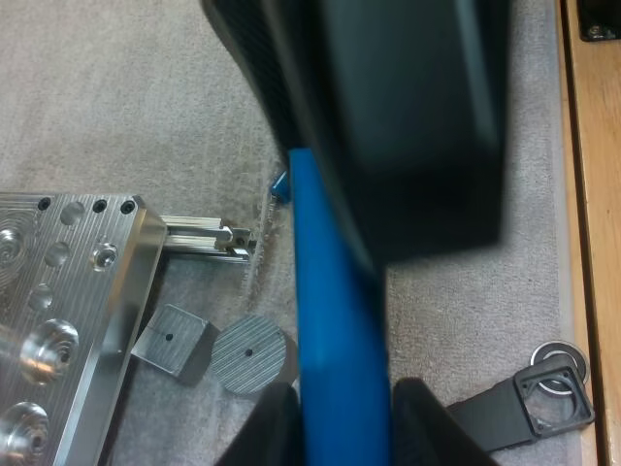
please estimate depth for pixel x=462, y=414
In centimeters, please. Answer in JSON.
Answer:
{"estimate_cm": 33.5}
distance from camera to pixel x=142, y=380, in centimeters? Answer in JSON.
Answer:
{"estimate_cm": 40.7}
What's the as-the-crow-flies distance from pixel x=509, y=320 to pixel x=462, y=414, in centimeters? Answer in JSON.
Answer:
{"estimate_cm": 6.7}
Pixel x=407, y=281 — depth, in centimeters? Answer in JSON.
Answer:
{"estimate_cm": 39.1}
Guess how far pixel x=151, y=350 is from the lens. In centimeters, please. Answer in JSON.
Answer:
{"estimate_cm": 38.3}
distance from camera to pixel x=509, y=320, in centimeters? Answer in JSON.
Answer:
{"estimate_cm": 36.3}
